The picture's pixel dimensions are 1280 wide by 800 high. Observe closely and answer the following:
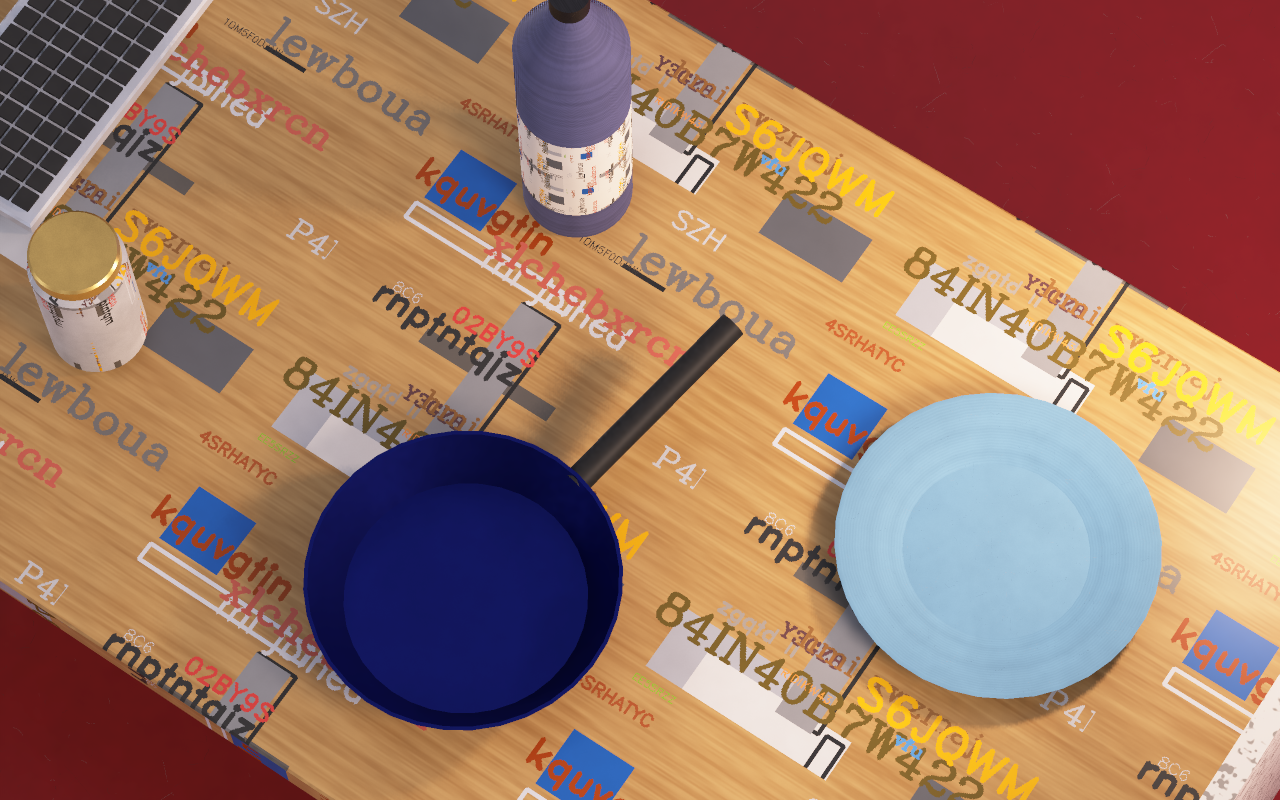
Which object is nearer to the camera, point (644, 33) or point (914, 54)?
point (644, 33)

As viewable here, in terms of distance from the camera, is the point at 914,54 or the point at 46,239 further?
the point at 914,54

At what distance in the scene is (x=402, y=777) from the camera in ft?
8.952

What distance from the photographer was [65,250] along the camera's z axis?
2.741m

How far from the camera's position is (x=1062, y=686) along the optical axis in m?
2.734

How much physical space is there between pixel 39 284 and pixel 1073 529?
2.640ft

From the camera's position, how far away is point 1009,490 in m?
2.813

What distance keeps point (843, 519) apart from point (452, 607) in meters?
0.305

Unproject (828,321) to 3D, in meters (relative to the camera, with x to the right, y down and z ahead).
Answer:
(0.148, -0.062, 2.874)

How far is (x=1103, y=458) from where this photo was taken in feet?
9.219

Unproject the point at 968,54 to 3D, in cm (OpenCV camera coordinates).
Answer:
(33.6, -35.4, 374.5)

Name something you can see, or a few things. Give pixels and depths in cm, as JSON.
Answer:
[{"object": "pan", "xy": [477, 566], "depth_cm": 279.0}, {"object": "bottle", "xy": [574, 115], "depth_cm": 271.3}]

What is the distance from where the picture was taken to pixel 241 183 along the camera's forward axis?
9.595ft

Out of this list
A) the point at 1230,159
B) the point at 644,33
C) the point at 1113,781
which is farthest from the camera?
the point at 1230,159

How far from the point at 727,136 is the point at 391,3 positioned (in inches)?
11.79

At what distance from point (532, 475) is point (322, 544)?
169 millimetres

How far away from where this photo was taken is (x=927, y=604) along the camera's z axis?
9.109ft

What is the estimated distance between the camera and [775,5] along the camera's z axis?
376.9cm
